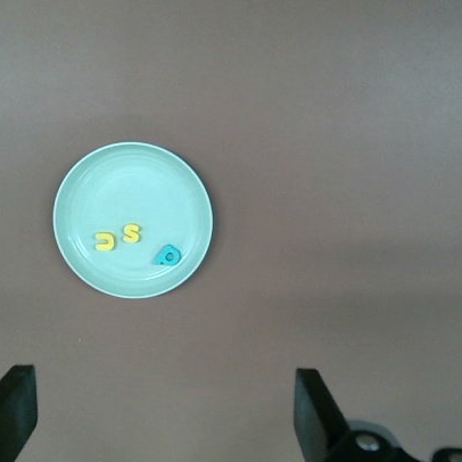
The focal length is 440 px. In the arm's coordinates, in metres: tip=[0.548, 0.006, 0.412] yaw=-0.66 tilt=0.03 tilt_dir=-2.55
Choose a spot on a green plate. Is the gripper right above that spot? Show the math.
Green plate: pixel (130, 180)
Spot straight below the gripper: (189, 220)
Offset right in the picture ≈ -0.075 m
Offset up in the picture ≈ 0.052 m
Picture right, in the arm's axes = (cos(yaw), sin(yaw)) = (cos(-0.66), sin(-0.66)) = (0.790, -0.613)
Picture up, in the arm's axes = (-sin(yaw), cos(yaw)) = (0.613, 0.790)
Move = offset right · picture right + offset up · picture up = -0.075 · (0.790, -0.613) + 0.052 · (0.613, 0.790) = (-0.027, 0.087) m
Goal = tip + move = (0.548, 0.006) + (-0.027, 0.087) = (0.521, 0.093) m
Distance to move = √((-0.027)² + 0.087²) = 0.091 m
Lined up (within 0.02 m)? 0.091 ≥ 0.02, so no
